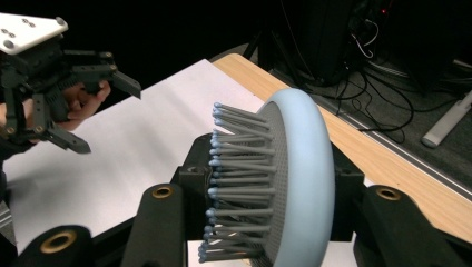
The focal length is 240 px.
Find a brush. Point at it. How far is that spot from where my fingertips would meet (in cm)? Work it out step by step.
Where the fingertips would meet: pixel (254, 147), depth: about 11.2 cm
Brush: pixel (269, 214), depth: about 7.2 cm
Ahead = object depth - fingertip depth = 7.2 - 11.2 = -4.0 cm
Right of the fingertips: about 0.1 cm
Down from the fingertips: about 1.7 cm
Straight-line distance = sqrt(ahead^2 + right^2 + down^2) = sqrt((-4.0)^2 + 0.1^2 + 1.7^2) = 4.3 cm
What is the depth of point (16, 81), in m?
0.256
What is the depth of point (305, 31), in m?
1.413
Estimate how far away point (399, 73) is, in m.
1.568
